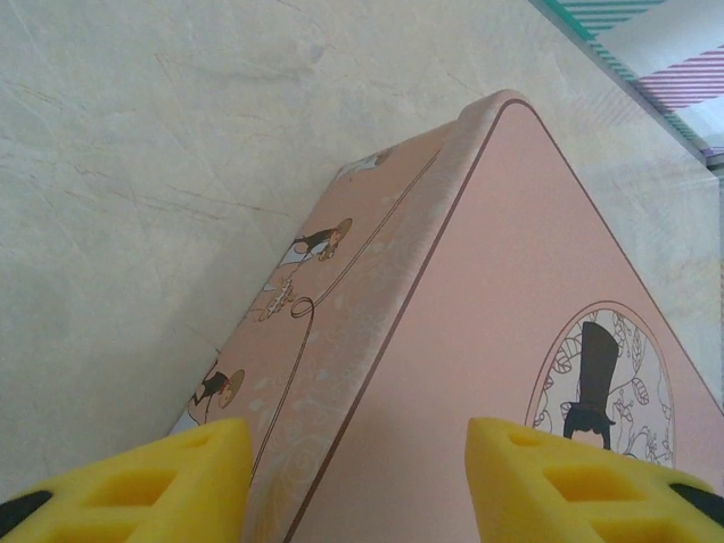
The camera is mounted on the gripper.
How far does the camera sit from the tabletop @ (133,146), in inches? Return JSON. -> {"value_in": 5.8}
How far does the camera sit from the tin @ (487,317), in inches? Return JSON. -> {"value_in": 4.6}
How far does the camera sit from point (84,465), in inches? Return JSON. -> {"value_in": 5.3}
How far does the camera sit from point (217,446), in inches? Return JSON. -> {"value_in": 3.0}
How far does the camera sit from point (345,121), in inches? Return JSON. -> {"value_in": 8.0}
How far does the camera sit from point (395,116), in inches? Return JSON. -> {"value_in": 8.8}
